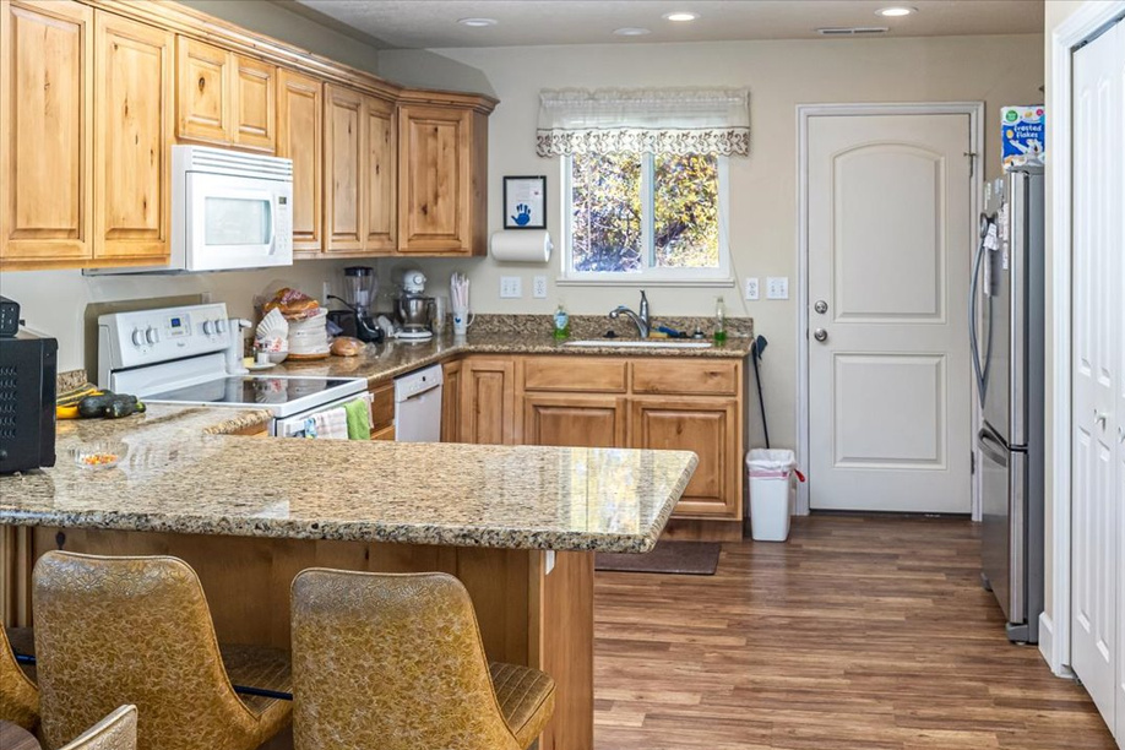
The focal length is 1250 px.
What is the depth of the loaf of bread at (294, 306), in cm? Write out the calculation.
Opposite edges: (263, 300), (322, 309)
Physical span ~ 24.3 cm
Span in the image = sqrt((322 - 263)**2 + (309 - 300)**2) = 60 px
Depth = focal length * physical span / span in the image = 1250 * 24.3 / 60 = 506.2 cm
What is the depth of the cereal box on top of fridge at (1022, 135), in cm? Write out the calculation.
Opposite edges: (1022, 105), (1022, 163)
Physical span ~ 20.4 cm
Span in the image = 163 - 105 = 58 px
Depth = focal length * physical span / span in the image = 1250 * 20.4 / 58 = 439.7 cm
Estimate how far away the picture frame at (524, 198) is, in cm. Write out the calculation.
Opposite edges: (524, 175), (524, 229)
Physical span ~ 27.5 cm
Span in the image = 229 - 175 = 54 px
Depth = focal length * physical span / span in the image = 1250 * 27.5 / 54 = 636.6 cm
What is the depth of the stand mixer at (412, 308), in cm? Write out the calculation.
Opposite edges: (414, 269), (416, 340)
Physical span ~ 35.5 cm
Span in the image = sqrt((416 - 414)**2 + (340 - 269)**2) = 71 px
Depth = focal length * physical span / span in the image = 1250 * 35.5 / 71 = 625.0 cm
